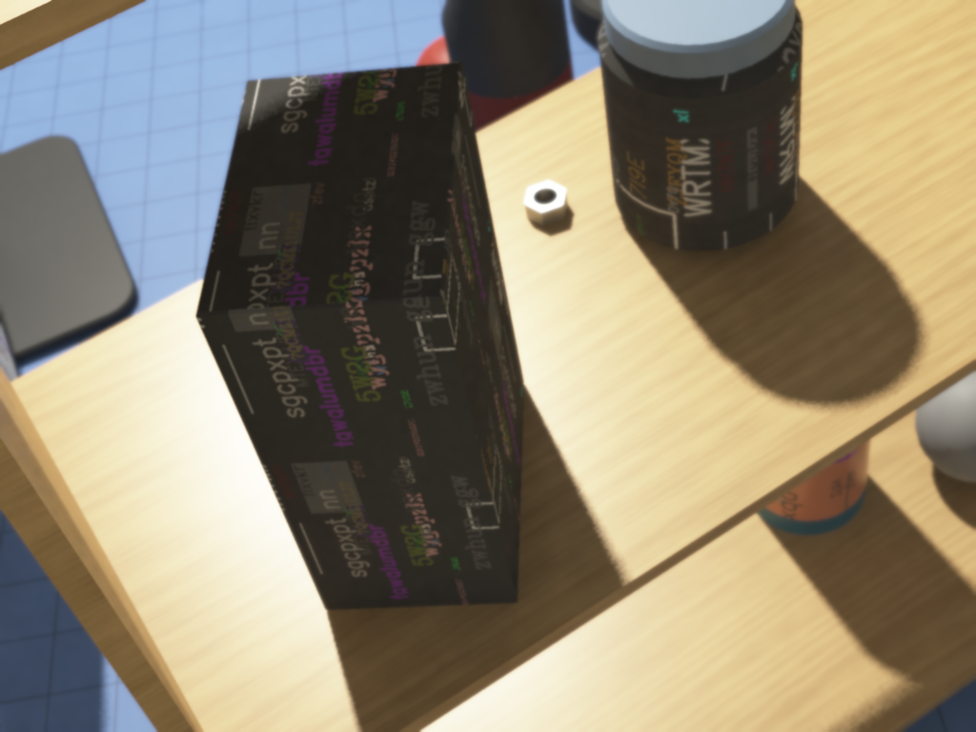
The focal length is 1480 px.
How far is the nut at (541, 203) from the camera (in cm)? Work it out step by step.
True span ≈ 1.7 cm
Edges: (526, 206), (566, 200)
Span in the image = √((566 − 526)² + (206 − 200)²) = 40 px
Distance from the camera = focal length × true span / span in the image = 1480 × 1.7 / 40 = 62.9 cm
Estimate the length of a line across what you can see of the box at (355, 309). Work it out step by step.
True span ≈ 18.1 cm
Edges: (335, 72), (382, 608)
Span in the image = √((382 − 335)² + (608 − 72)²) = 538 px
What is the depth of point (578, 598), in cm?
49.9
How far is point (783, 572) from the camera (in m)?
0.825
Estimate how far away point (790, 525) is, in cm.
83.5
